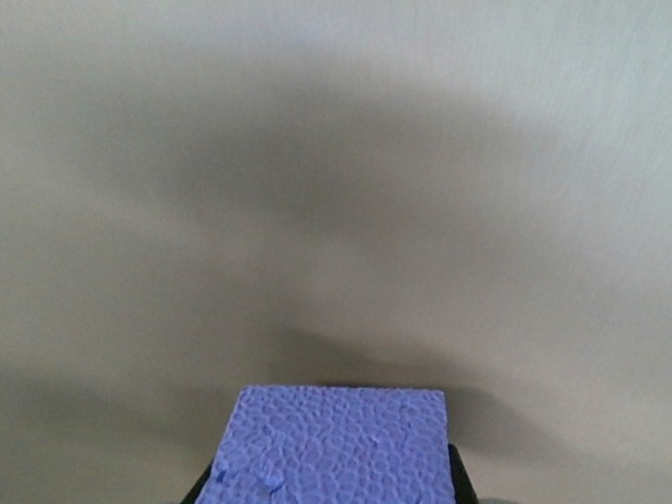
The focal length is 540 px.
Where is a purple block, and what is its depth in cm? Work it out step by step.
Pixel: (325, 503)
Endpoints: (201, 493), (454, 495)
Size in the image = √((454 - 201)² + (495 - 493)²) = 253 px
Real size ≈ 5.6 cm
Distance from the camera = focal length · real size / size in the image = 540 · 5.6 / 253 = 12.0 cm
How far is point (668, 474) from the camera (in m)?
0.17
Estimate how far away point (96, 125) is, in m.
0.17
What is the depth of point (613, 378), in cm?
16.5
